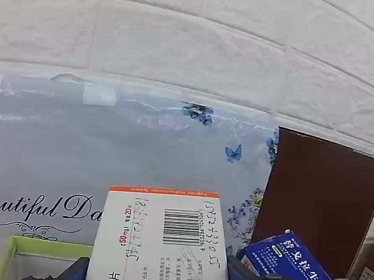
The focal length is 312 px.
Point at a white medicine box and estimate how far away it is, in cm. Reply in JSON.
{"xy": [157, 271], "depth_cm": 13.2}
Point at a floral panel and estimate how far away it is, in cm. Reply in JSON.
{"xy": [36, 155], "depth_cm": 26.7}
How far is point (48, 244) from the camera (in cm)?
29.7
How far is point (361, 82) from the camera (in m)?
0.32
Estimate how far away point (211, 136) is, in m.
0.29
